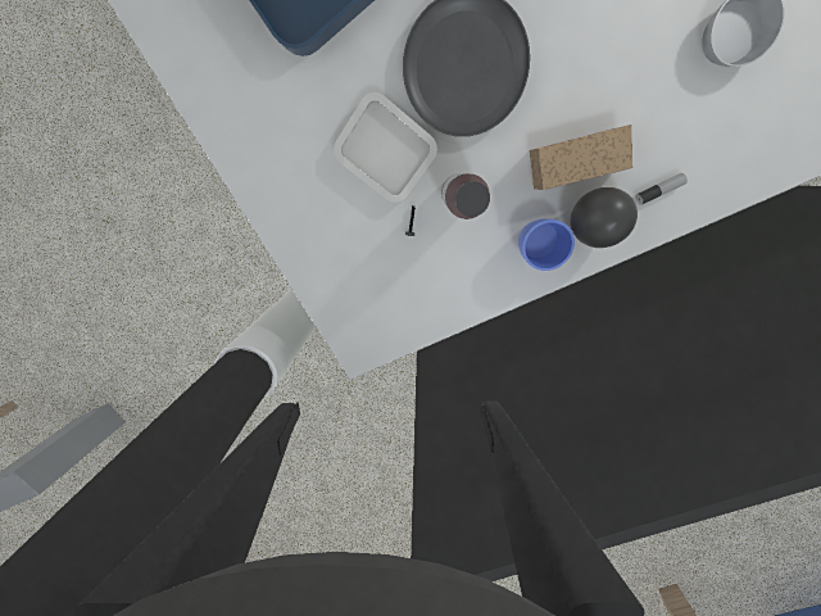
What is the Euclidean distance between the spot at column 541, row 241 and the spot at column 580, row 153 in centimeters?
10.5
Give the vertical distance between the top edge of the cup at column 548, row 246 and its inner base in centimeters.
3.6
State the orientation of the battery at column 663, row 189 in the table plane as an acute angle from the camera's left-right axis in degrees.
28
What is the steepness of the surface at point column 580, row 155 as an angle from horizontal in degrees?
0
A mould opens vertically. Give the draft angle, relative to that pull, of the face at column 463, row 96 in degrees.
90
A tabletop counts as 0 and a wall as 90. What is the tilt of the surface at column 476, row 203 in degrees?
0
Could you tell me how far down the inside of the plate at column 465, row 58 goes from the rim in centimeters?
1.1
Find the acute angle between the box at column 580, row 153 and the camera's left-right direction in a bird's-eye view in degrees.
14
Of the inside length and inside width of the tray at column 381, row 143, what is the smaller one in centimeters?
6.9
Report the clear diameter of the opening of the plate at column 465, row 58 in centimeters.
12.9
